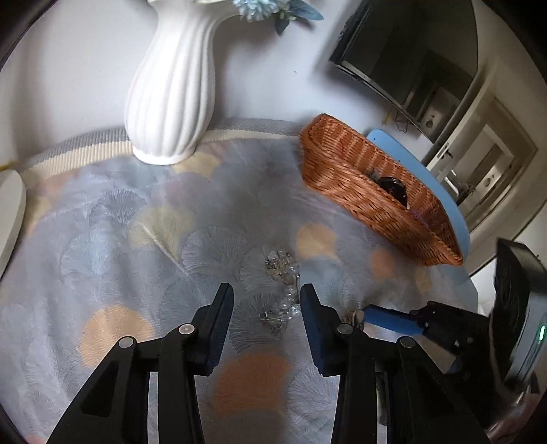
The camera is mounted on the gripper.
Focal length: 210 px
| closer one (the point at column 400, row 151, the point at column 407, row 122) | point at column 400, row 151 |
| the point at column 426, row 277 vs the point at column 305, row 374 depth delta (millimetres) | 129 |
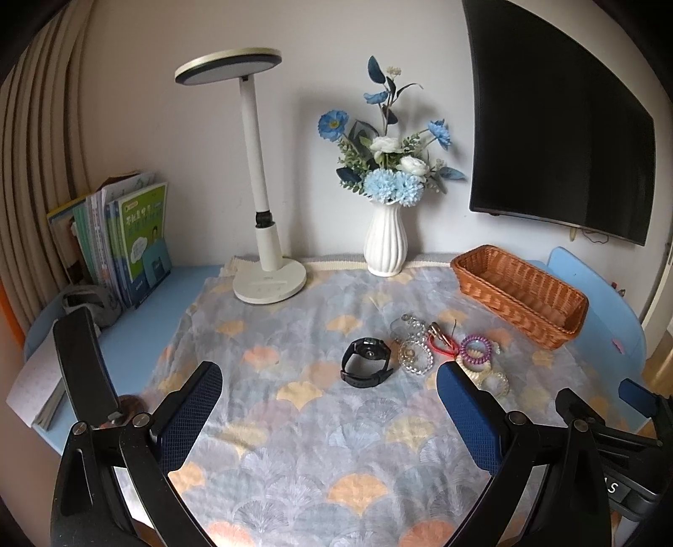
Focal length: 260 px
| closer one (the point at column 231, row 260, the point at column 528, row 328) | point at column 528, row 328 |
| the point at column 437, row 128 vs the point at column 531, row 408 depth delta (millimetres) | 139 |
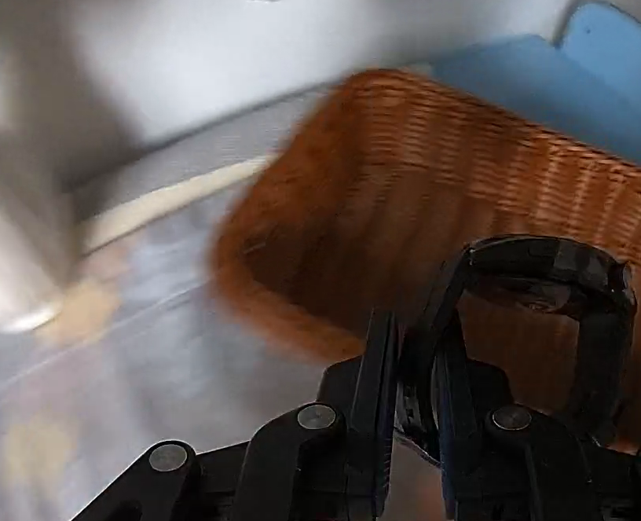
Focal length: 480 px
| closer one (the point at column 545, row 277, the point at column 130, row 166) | point at column 545, row 277 |
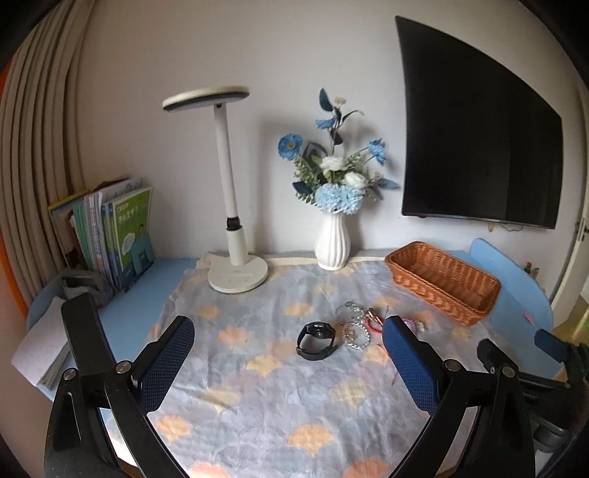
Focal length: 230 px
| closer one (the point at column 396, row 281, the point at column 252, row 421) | point at column 252, row 421 |
